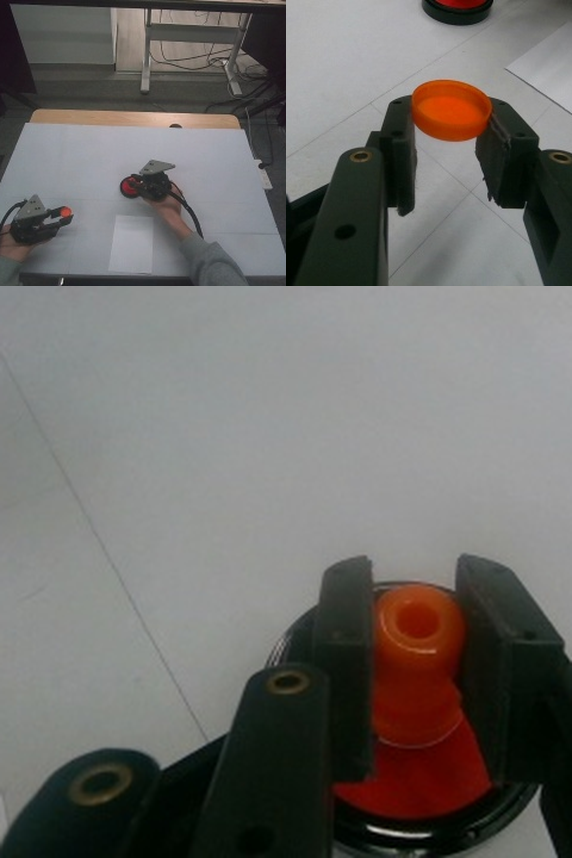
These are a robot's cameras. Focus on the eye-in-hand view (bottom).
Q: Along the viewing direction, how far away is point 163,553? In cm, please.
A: 17.5 centimeters
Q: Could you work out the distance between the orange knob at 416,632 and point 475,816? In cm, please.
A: 4.0 centimeters
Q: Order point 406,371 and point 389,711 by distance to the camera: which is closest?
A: Point 389,711
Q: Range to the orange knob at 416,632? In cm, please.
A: 9.4 centimeters
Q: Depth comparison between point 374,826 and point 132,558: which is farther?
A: Point 132,558
